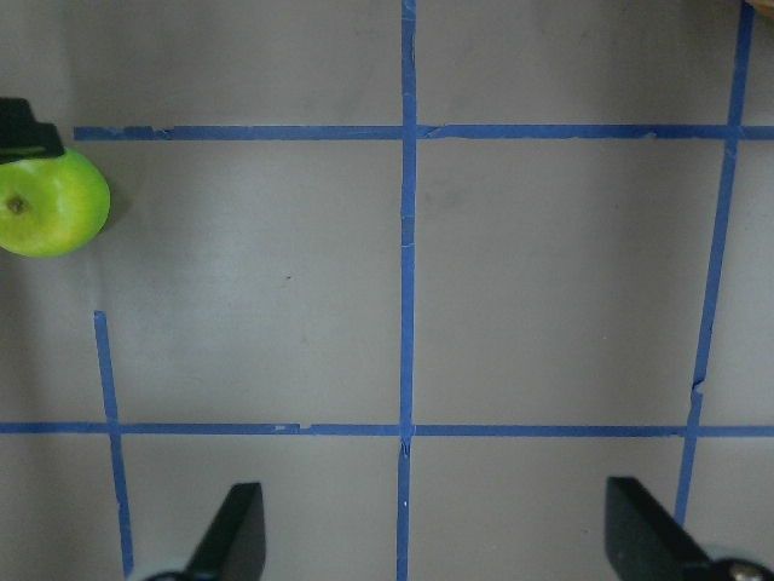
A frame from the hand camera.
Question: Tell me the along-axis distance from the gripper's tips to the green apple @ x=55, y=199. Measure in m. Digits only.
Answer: 0.218

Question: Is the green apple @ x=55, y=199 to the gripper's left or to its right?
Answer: left

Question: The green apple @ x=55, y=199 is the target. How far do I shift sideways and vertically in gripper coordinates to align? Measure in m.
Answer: 0.232 to the left, then 0.094 up

